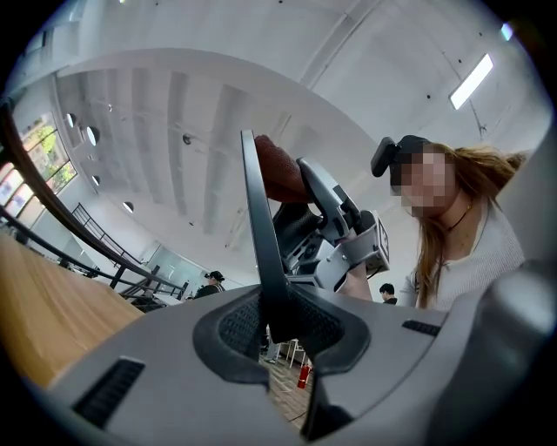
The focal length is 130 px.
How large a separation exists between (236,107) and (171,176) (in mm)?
3492

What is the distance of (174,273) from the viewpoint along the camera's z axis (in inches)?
212.98

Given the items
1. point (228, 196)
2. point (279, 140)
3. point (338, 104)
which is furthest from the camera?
point (228, 196)

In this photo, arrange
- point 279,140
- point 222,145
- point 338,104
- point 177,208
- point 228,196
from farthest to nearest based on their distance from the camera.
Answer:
point 177,208
point 228,196
point 222,145
point 279,140
point 338,104

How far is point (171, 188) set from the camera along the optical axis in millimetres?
4410

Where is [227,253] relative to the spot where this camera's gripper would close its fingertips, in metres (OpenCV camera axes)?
(-2.572, 1.604, 6.218)

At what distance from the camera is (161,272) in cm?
501.2

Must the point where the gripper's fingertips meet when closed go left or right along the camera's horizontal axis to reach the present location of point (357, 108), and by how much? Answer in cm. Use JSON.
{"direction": "right", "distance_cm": 51.4}

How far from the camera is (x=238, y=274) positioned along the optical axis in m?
6.174

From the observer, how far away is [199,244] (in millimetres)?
5863

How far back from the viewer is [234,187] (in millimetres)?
3494

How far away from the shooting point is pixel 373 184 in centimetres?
206.2

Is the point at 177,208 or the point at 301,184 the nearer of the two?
the point at 301,184

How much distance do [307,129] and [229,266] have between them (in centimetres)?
640.1

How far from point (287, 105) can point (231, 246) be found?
20.271ft

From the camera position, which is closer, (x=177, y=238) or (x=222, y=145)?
(x=222, y=145)

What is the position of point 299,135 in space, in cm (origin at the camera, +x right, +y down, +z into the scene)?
(37.7, -149.9, 204.4)

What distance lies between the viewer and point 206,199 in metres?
4.176

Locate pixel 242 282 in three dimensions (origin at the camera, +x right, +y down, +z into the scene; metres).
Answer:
(-1.777, 3.052, 6.070)

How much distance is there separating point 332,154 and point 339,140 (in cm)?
157.9

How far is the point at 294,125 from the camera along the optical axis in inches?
75.49

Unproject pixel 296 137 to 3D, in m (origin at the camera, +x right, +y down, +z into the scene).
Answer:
(0.320, -1.484, 2.080)

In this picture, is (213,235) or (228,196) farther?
(213,235)

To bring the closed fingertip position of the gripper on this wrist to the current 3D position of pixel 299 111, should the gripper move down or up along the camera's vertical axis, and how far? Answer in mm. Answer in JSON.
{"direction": "up", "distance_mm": 799}

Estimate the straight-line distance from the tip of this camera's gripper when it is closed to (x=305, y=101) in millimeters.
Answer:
1029

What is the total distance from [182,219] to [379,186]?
7.627 metres

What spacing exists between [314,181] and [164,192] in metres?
6.980
